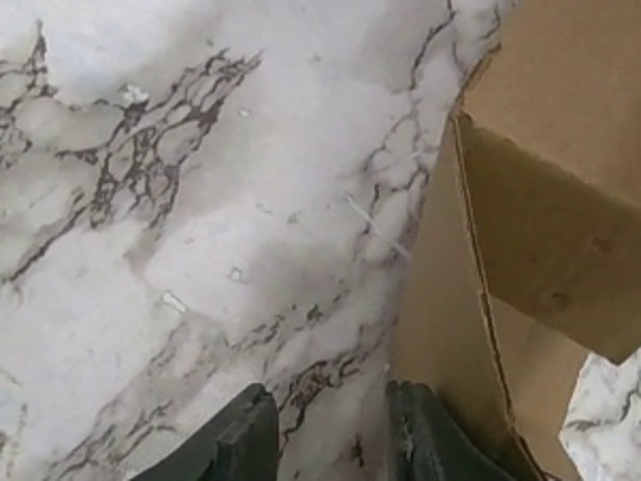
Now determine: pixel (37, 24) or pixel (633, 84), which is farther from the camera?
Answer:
pixel (37, 24)
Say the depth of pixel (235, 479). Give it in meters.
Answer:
approximately 0.102 metres
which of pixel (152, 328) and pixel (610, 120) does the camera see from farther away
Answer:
pixel (152, 328)
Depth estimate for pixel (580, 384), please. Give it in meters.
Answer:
approximately 0.222 metres
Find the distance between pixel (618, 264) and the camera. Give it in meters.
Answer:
approximately 0.145 metres
